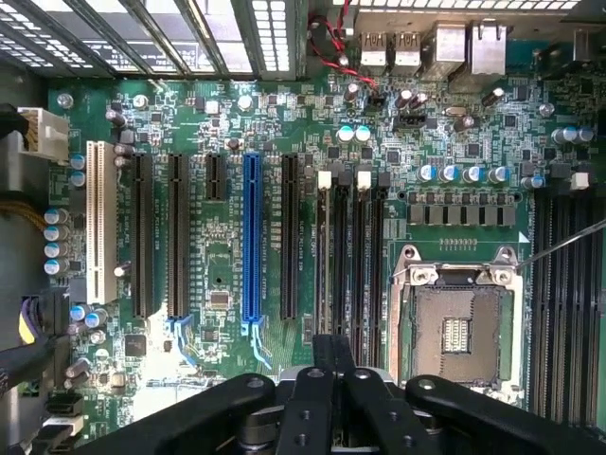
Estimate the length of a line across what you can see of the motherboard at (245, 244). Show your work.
Actual span ≈ 27.6 cm
Endpoints: (49, 259), (538, 223)
Span in the image = √((538 − 49)² + (259 − 223)²) = 490 px
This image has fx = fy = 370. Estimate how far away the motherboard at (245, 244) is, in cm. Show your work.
Distance from the camera = focal length × actual span / span in the image = 370 × 27.6 / 490 = 20.8 cm
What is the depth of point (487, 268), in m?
0.210
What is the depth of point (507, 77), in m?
0.208
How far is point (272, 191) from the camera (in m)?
0.211
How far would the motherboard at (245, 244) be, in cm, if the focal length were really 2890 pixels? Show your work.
Distance from the camera = focal length × actual span / span in the image = 2890 × 27.6 / 490 = 162.8 cm
